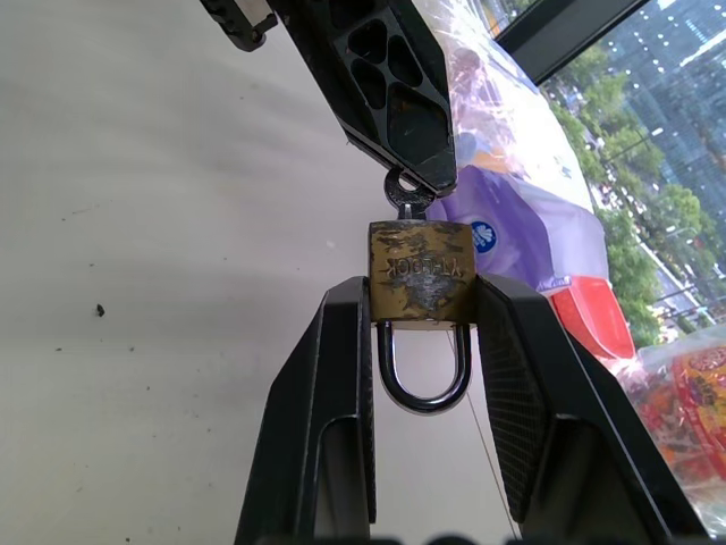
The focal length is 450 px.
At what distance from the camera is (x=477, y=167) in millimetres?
322

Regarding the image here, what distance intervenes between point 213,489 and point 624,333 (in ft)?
1.184

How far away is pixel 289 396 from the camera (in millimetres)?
65

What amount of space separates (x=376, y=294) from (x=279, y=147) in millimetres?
208

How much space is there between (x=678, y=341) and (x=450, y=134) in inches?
13.16

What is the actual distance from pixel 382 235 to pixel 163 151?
16.4 centimetres

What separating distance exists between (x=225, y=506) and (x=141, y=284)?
3.59 inches

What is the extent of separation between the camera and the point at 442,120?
0.114 metres

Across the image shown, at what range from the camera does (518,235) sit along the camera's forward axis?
30.6 centimetres

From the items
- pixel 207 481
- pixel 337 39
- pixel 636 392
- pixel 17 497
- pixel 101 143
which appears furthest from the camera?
pixel 636 392

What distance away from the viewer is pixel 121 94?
22.3cm

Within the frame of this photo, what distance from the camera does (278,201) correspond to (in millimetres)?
256

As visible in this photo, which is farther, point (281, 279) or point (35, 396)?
point (281, 279)

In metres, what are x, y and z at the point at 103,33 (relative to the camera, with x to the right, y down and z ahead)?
(-0.135, -0.126, 0.235)

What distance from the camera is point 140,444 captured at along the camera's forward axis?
0.496ft

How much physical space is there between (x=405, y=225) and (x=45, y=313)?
0.430 ft

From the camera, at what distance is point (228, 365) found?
186mm

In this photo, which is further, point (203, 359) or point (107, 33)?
point (107, 33)

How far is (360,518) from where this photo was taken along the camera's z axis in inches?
2.71

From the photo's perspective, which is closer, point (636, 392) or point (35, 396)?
point (35, 396)

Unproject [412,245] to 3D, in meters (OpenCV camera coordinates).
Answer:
(0.012, -0.006, 0.103)

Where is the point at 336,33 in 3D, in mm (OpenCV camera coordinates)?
(-5, -53, 99)

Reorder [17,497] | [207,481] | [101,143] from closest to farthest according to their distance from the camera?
[17,497] → [207,481] → [101,143]
